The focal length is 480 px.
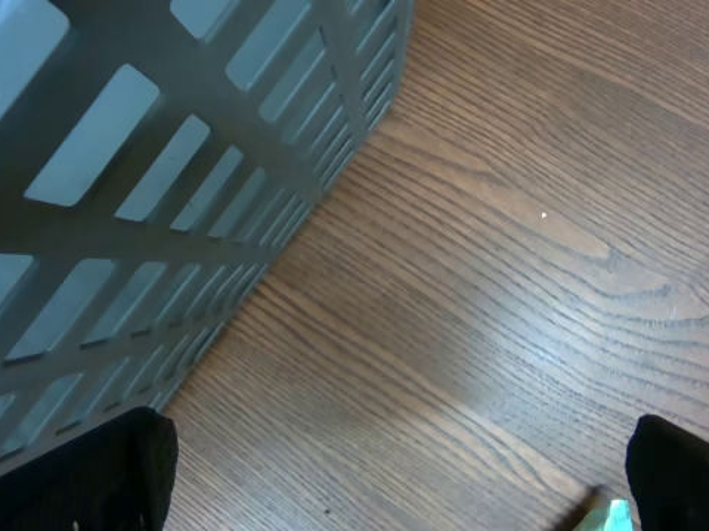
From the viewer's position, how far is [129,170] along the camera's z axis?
0.360 feet

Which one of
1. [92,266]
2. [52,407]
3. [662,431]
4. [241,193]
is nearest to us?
[662,431]

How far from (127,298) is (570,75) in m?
0.263

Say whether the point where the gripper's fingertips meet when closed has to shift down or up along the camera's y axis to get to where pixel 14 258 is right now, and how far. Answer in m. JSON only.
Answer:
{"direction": "up", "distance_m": 0.035}

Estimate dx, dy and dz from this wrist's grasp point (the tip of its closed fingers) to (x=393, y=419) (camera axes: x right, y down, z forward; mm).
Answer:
(16, 56, 182)

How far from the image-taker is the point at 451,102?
0.283m

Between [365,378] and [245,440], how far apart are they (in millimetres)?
80

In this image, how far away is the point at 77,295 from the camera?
0.124m

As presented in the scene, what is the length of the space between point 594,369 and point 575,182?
109mm

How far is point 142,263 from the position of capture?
0.144 m

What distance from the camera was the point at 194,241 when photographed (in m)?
0.167

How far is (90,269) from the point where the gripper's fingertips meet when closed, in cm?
8.4

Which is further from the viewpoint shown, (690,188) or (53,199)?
(690,188)

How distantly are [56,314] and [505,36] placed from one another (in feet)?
0.896

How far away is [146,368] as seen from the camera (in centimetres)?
21.0

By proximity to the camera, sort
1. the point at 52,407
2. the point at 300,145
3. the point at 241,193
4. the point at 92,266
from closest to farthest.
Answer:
the point at 92,266, the point at 52,407, the point at 241,193, the point at 300,145

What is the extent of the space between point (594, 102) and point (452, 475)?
23.4cm

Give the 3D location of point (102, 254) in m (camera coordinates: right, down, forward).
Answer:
(-0.061, -0.003, 0.122)

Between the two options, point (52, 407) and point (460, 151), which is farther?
point (460, 151)

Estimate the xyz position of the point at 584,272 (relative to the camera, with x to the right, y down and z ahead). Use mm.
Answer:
(133, 4, 266)

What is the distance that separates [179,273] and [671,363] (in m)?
0.260

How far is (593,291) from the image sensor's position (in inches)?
10.43

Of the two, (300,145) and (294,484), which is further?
(294,484)

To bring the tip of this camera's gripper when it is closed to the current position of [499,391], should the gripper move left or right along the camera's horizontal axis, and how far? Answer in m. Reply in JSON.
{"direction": "right", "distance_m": 0.076}

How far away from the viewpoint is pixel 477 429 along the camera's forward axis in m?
0.270

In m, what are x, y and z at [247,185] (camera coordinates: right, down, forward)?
(-0.038, -0.029, 0.174)

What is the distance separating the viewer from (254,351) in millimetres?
291
